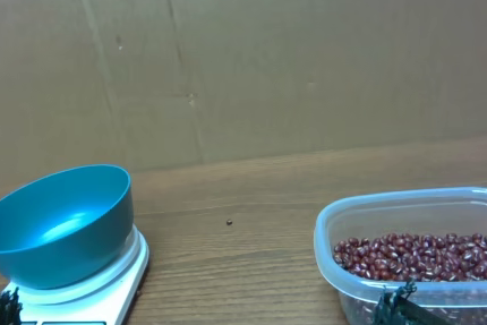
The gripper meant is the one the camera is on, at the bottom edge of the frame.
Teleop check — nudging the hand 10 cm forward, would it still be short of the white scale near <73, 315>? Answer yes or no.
yes
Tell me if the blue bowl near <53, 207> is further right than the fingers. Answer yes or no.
no
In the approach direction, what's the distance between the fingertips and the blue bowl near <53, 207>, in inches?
12.6 in
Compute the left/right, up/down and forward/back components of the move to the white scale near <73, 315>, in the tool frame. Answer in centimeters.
11.8 cm to the left, 18.9 cm down and 18.5 cm forward
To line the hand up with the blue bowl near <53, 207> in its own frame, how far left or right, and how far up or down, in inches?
7.0 in to the left and 6.0 in down
